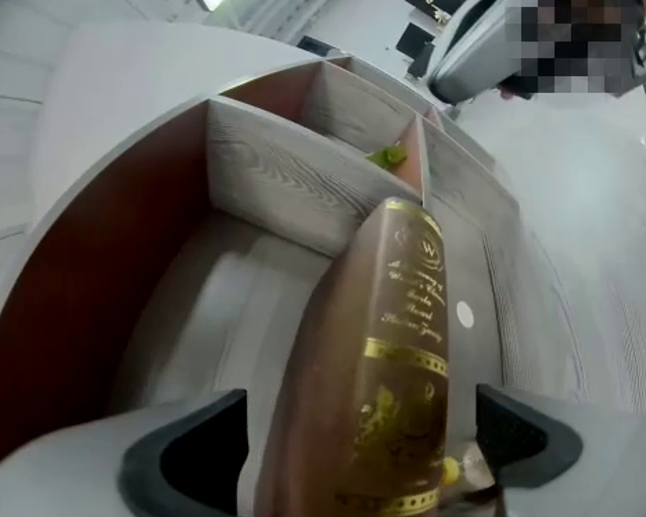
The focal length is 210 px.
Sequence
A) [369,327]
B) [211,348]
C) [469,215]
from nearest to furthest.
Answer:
[369,327]
[211,348]
[469,215]

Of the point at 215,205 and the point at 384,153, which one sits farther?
the point at 384,153

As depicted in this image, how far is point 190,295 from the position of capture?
198 mm

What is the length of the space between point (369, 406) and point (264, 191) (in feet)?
0.695

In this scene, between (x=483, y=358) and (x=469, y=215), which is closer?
(x=483, y=358)

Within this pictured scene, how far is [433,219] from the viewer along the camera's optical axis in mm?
111

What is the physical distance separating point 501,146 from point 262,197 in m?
0.781

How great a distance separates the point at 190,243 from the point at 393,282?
23.1 centimetres

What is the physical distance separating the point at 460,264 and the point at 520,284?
0.138 metres

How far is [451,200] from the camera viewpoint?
459mm

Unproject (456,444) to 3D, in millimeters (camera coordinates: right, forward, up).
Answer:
(174, 177, -251)

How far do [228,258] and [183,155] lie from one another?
4.42 inches

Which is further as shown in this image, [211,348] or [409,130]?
[409,130]

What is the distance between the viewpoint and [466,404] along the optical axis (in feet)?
0.719

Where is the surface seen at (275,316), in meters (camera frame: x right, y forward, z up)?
(-0.052, 0.215, -0.060)

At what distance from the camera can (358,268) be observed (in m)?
0.108

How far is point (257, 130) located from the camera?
0.165m

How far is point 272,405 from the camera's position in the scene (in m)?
0.168

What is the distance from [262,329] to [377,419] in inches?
6.85

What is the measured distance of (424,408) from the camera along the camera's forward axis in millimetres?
53

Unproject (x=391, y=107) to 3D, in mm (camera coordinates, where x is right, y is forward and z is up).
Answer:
(121, 357, 301)

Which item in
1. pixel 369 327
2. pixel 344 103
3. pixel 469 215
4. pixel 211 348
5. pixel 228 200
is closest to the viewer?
pixel 369 327

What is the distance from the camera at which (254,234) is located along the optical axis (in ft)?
0.839
